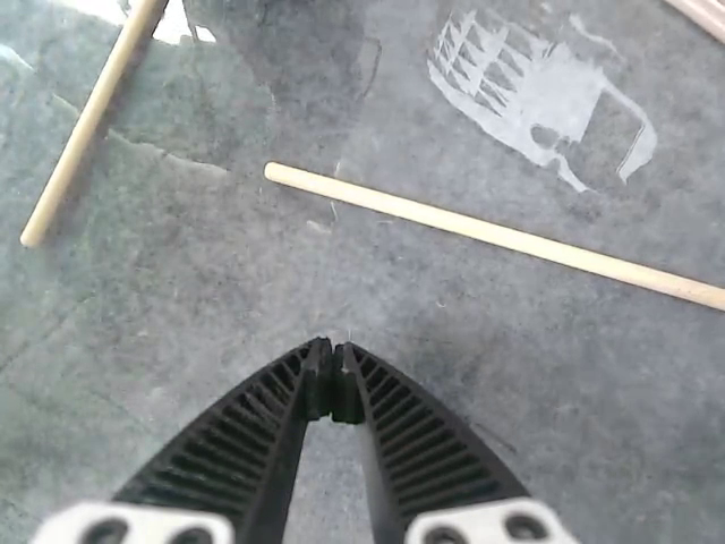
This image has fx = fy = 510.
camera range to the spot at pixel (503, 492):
3.2 inches
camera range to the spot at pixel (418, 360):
6.0 inches
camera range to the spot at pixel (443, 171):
6.3 inches
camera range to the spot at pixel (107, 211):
6.8 inches
